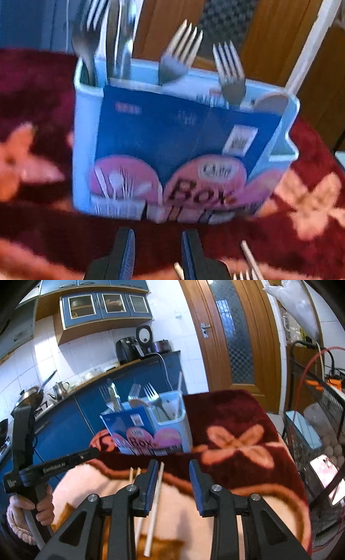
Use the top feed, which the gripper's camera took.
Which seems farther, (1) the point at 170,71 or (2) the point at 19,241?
(1) the point at 170,71

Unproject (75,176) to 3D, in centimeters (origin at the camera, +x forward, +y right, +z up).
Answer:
(20.7, -7.4, -2.8)

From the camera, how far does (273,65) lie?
4.754ft

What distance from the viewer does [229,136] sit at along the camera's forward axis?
0.189 metres

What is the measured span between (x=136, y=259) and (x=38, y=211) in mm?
86

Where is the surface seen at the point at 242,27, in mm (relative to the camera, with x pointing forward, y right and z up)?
(1367, 369, 588)

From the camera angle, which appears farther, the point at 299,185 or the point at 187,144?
the point at 299,185

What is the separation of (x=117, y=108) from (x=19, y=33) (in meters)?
0.912

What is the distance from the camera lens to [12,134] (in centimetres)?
26.3

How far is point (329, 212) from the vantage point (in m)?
0.315

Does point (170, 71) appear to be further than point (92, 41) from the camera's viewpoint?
Yes

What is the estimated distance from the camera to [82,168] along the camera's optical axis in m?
0.198

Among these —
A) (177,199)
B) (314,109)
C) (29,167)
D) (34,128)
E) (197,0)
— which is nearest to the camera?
(177,199)

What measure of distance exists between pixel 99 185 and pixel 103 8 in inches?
5.05

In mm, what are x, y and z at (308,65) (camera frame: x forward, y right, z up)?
(1349, 723, 403)

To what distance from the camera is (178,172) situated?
19.8 centimetres

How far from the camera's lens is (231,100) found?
25.1 cm

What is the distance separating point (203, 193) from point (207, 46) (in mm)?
1352

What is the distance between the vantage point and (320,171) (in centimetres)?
37.8

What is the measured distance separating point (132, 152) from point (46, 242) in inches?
3.69

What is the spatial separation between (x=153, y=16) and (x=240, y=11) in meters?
0.443

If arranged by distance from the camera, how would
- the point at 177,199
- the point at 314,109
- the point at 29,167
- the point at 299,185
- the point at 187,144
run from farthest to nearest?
the point at 314,109 > the point at 299,185 > the point at 29,167 > the point at 177,199 > the point at 187,144

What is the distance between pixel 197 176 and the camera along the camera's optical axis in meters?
0.204
